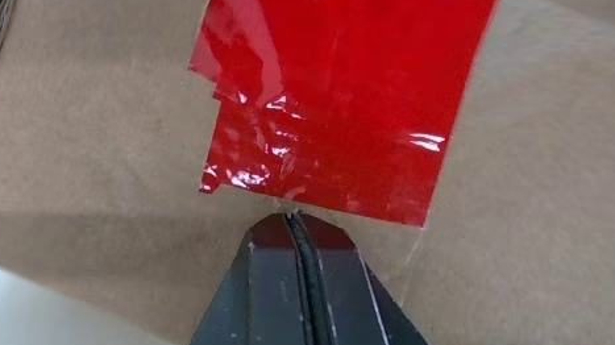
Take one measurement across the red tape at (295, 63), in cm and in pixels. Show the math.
Real size: about 5.2 cm
Edge pixels: (198, 31), (455, 116)
Size in pixels = sqrt((455 - 198)^2 + (116 - 31)^2) = 271 px
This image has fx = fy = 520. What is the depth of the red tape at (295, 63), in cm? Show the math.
Depth = focal length * real size / size in pixels = 520 * 5.2 / 271 = 10.0 cm
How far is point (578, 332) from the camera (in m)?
0.100
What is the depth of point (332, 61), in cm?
9.7
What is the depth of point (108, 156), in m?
0.105
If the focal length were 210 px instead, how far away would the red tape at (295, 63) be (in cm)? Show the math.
Depth = focal length * real size / size in pixels = 210 * 5.2 / 271 = 4.0 cm
